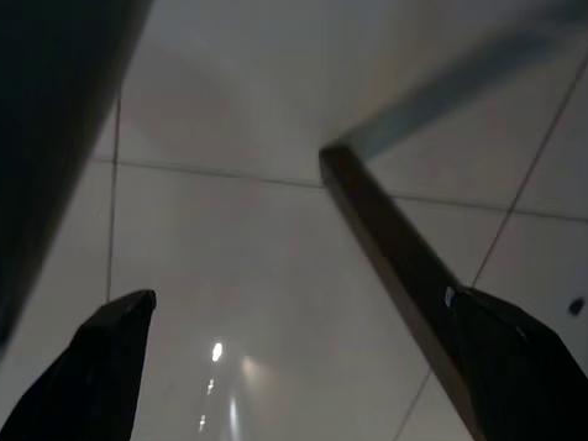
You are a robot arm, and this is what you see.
Where along the depth axis is point column 299, row 62, counting from the camera? Roughly is fine.
That's 585 mm.
Depth of point column 491, row 235 from the viewer? Roughly is fine.
It's 798 mm away.
depth from camera for point column 298, row 365
Roughly is fine.
It's 835 mm away.
Next, the distance between point column 491, row 235 and point column 143, row 185. Roughly is fine.
It comes to 531 mm.
